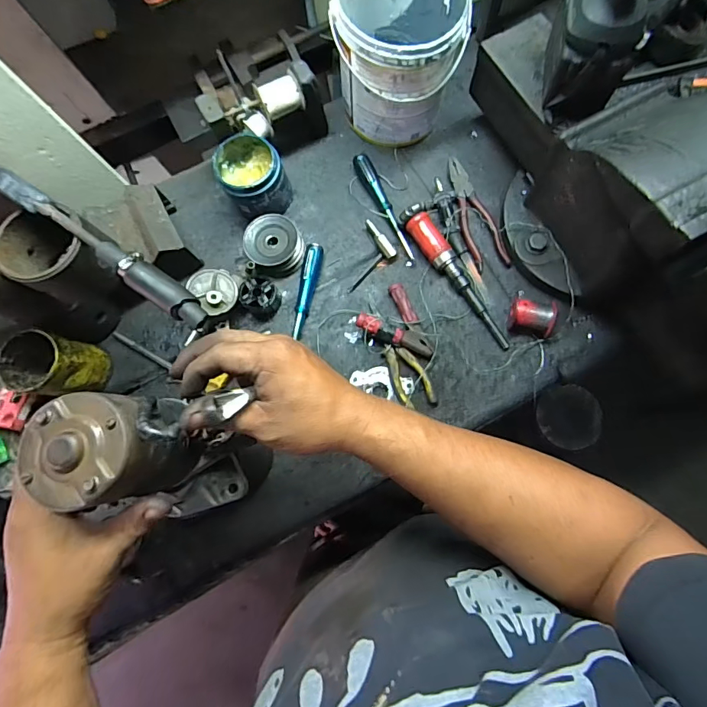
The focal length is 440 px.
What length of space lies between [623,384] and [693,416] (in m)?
0.223

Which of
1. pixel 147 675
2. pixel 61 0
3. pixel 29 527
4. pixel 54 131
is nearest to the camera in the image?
pixel 29 527

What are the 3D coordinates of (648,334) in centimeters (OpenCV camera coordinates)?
(38.4, -2.7, 54.7)

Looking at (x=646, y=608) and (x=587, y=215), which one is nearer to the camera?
(x=646, y=608)

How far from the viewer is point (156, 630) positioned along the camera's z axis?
1.426 metres

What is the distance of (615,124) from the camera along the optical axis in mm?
445

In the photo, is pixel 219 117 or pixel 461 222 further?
pixel 461 222

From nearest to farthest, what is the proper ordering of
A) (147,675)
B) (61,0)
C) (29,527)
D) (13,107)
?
(29,527), (13,107), (147,675), (61,0)

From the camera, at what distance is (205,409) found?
304 millimetres

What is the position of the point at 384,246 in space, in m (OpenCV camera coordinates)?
(0.048, -0.163, 0.644)

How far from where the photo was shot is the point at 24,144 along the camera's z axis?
69.2cm

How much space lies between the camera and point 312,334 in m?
0.656

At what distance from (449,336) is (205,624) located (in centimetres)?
128.2

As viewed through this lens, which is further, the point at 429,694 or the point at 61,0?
the point at 61,0

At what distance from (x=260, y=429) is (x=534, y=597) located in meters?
0.257

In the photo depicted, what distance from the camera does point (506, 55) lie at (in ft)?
1.745

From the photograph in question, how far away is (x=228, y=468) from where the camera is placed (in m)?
0.500

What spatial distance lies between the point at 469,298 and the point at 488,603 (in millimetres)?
389

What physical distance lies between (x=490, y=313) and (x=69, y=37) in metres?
2.252

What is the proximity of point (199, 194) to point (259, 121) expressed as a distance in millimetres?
162

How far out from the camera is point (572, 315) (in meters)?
0.613

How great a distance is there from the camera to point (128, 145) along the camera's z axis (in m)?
1.109

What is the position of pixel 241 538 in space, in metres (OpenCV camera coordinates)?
(-0.139, 0.230, 0.601)
